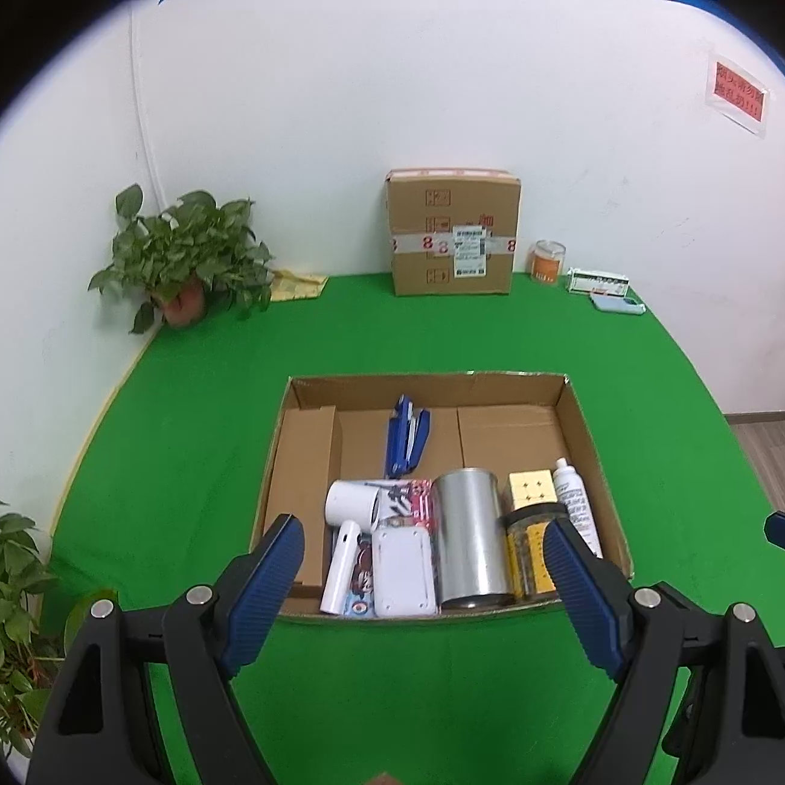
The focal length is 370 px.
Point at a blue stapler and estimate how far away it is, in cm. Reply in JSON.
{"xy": [406, 435], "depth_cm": 52.5}
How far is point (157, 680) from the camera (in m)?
0.301
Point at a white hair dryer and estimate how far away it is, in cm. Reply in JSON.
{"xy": [351, 505], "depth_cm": 40.8}
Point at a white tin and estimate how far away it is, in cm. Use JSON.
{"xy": [405, 571], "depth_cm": 39.0}
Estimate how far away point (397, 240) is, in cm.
74.1
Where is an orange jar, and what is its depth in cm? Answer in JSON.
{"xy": [547, 260], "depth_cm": 83.3}
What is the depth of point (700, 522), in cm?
44.1
